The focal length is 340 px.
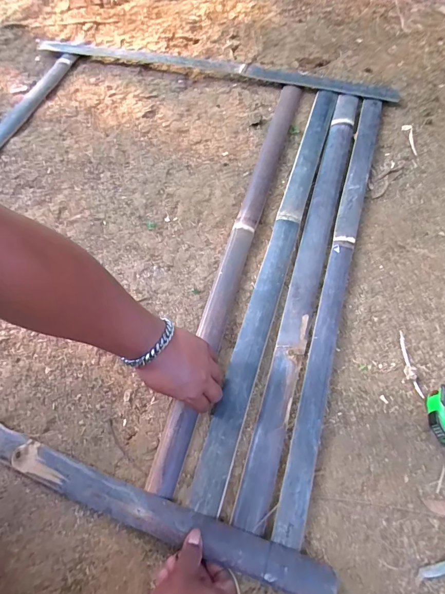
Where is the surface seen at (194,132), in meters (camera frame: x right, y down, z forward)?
(-0.061, -0.356, 0.741)

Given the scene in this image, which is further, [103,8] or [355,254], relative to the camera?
[103,8]

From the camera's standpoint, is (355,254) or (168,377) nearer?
(168,377)

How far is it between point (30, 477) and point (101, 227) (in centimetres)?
41.3

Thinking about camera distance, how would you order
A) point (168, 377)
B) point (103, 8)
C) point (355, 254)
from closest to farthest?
1. point (168, 377)
2. point (355, 254)
3. point (103, 8)

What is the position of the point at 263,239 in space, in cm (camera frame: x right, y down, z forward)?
(7.4, -10.4, 61.6)

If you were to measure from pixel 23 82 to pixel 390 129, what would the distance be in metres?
0.866

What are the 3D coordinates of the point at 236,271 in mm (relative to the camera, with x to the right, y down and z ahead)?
(23, -43, 579)

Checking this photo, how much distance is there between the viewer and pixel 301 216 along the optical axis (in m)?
0.611

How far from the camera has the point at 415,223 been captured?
61.8 centimetres

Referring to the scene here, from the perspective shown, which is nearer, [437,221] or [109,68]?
[437,221]

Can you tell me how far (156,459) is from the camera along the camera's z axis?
1.538 feet

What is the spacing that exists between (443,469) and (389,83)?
0.762 metres

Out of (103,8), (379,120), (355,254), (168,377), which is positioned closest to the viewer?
(168,377)

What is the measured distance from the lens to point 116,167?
2.311ft

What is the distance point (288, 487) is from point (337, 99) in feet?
2.442

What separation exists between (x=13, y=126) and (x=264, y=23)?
0.675 metres

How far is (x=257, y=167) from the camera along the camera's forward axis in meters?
0.675

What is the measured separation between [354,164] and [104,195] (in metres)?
0.488

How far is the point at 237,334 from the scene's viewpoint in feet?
1.797

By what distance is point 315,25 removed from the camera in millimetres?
869

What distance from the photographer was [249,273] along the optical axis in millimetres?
586

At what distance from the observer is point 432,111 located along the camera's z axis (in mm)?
722
